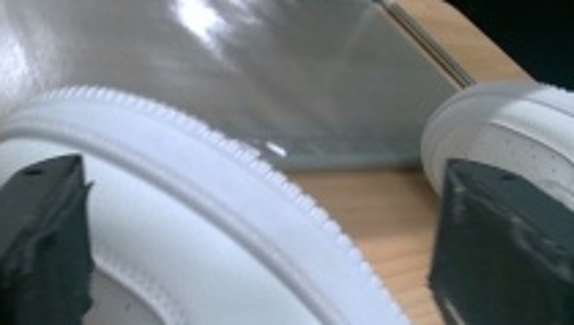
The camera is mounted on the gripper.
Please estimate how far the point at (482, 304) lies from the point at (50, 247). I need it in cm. About 6.6 cm.
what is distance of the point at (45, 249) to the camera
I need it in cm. Somewhere near 7.8 cm.
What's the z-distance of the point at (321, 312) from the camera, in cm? 15.5 cm or so.
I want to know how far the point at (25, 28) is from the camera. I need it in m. Close to 0.349 m.
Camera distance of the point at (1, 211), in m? 0.079 m from the camera.
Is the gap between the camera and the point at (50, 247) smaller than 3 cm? no
